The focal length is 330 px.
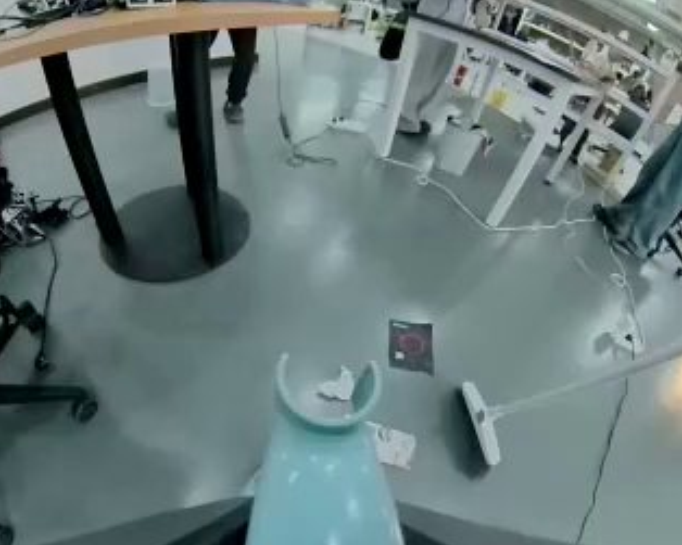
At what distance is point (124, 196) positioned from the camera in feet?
4.246

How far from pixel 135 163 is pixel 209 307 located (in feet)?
3.484

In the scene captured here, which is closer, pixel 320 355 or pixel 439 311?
pixel 320 355

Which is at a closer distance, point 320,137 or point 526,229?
point 526,229

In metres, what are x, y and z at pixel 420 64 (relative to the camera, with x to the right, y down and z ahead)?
(0.512, -1.332, 1.987)

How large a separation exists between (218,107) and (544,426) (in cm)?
250.1

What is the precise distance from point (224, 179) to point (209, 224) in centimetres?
57.7

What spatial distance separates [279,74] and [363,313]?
2689 mm

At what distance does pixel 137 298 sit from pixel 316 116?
1.750 meters

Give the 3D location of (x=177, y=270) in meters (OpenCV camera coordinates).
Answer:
(-0.553, -0.022, 1.040)

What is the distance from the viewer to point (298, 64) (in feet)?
10.564

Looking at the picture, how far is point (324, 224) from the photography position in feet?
4.418

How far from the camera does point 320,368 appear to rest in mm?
890

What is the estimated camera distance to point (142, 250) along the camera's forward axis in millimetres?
1078

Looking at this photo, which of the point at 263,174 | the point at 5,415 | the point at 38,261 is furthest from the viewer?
the point at 263,174

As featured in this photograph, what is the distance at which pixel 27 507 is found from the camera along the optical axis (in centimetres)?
44.8

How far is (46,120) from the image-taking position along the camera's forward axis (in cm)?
185.3

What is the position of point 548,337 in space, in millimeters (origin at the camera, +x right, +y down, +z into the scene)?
(807, 223, 1163)

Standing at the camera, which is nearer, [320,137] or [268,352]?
[268,352]

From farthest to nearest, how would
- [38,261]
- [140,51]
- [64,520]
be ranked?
[140,51] → [38,261] → [64,520]

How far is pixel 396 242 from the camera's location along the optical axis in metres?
1.356

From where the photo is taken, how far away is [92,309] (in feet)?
2.869

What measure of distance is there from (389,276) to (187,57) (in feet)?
2.969
